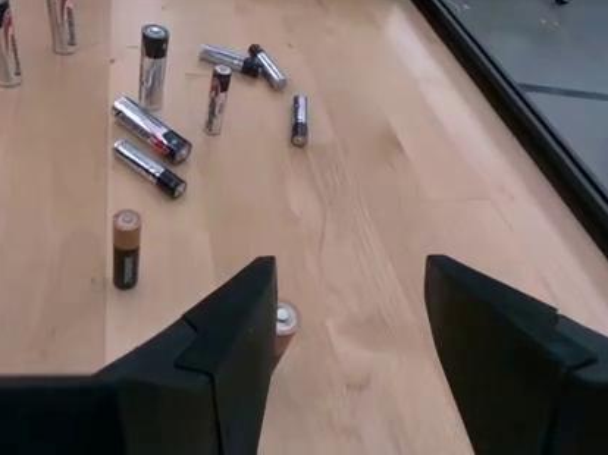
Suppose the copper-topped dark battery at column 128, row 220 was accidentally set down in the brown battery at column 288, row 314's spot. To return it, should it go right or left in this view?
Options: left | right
left
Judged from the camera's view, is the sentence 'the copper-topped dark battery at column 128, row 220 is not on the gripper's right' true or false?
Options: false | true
true
